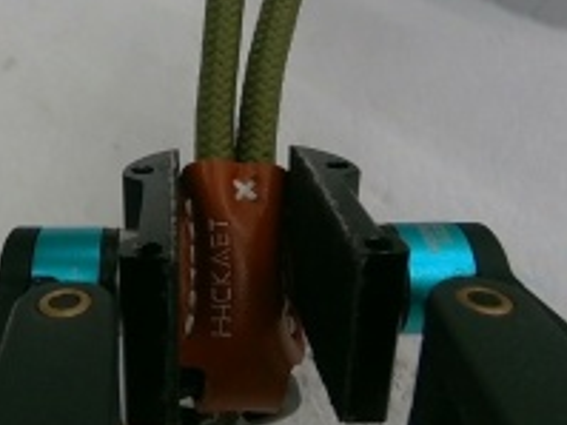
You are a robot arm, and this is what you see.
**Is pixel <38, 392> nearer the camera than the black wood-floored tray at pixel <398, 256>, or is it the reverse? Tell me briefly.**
I don't see the black wood-floored tray anywhere in the frame.

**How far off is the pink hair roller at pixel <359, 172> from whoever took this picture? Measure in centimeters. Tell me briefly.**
I can't tell, because I don't see any pink hair roller.

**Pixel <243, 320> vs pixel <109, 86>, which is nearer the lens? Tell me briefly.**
Of pixel <109, 86> and pixel <243, 320>, the one nearer the lens is pixel <243, 320>.

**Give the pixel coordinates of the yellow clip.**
I don't see a yellow clip.

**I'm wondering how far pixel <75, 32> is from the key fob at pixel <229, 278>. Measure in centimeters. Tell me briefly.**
Straight-line distance, the key fob at pixel <229, 278> to pixel <75, 32>: 11.1 cm.

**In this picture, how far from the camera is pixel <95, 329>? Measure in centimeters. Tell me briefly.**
Pixel <95, 329> has a depth from the camera of 6.2 cm.

